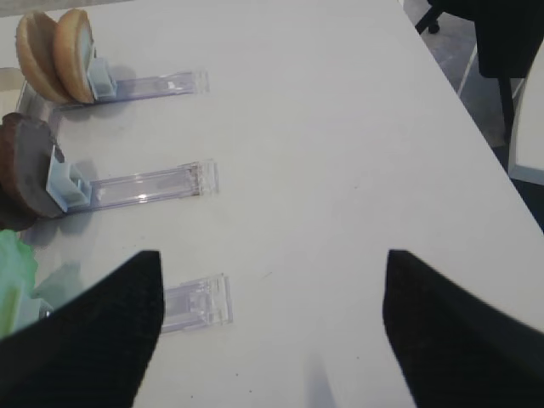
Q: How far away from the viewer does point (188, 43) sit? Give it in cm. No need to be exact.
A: Roughly 54 centimetres.
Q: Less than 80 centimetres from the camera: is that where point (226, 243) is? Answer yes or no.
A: Yes.
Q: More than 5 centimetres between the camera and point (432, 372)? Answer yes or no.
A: Yes.
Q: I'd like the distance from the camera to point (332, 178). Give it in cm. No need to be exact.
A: Roughly 40 centimetres.
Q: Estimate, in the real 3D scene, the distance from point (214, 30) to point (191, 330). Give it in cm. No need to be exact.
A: Roughly 40 centimetres.
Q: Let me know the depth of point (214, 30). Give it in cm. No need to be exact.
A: Roughly 56 centimetres.
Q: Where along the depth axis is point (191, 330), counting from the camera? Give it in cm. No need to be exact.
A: Roughly 32 centimetres.
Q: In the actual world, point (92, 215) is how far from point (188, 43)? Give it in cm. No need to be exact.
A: Roughly 27 centimetres.
